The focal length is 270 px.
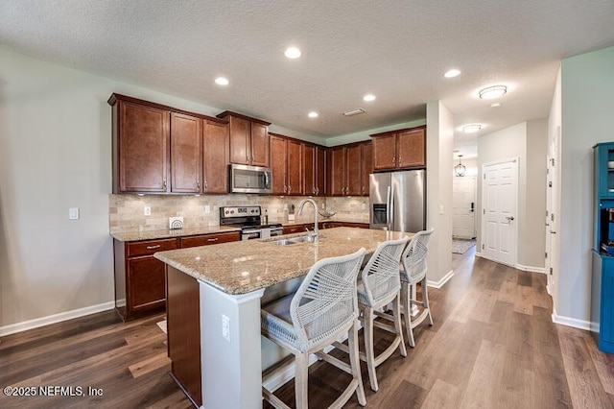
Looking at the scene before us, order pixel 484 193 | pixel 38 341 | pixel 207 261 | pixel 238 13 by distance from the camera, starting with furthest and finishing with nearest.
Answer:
pixel 484 193 → pixel 38 341 → pixel 238 13 → pixel 207 261

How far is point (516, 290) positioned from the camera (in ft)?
12.6

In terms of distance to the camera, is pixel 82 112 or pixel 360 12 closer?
pixel 360 12

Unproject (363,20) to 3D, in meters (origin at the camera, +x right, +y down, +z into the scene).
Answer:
(0.44, -1.45, 2.09)

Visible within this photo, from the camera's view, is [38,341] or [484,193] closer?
[38,341]

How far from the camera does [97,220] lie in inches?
122

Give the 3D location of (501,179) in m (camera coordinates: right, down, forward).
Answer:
(3.94, -0.52, 5.38)

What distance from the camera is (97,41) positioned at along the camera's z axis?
2.38 meters

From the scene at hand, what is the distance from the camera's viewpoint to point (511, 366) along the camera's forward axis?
2094mm

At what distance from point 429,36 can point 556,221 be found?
7.95ft

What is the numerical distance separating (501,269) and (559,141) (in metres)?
3.01

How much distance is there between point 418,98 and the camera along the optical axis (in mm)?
3711

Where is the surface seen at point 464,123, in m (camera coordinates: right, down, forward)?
(2.91, -1.49, 4.89)

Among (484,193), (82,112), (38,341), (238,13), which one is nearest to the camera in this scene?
(238,13)

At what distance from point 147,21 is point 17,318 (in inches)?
122

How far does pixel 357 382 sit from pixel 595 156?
3.02 metres

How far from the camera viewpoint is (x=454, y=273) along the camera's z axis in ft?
15.4

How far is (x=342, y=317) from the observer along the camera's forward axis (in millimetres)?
1591

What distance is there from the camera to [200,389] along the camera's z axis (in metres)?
1.64

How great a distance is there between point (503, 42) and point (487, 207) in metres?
4.30

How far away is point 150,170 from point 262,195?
193cm

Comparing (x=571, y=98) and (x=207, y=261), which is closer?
(x=207, y=261)

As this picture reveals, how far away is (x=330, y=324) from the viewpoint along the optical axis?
4.96ft
